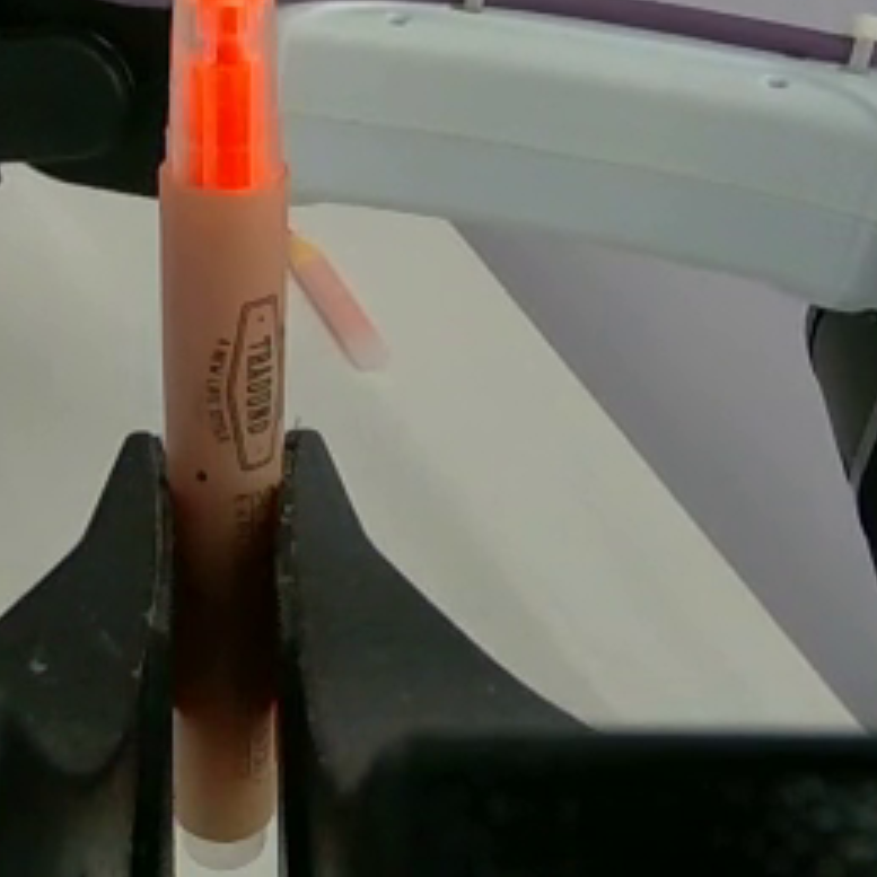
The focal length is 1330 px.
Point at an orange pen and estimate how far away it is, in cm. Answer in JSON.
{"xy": [228, 187], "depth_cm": 10.6}
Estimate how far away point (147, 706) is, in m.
0.091
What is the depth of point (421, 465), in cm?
68.9
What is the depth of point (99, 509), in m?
0.121
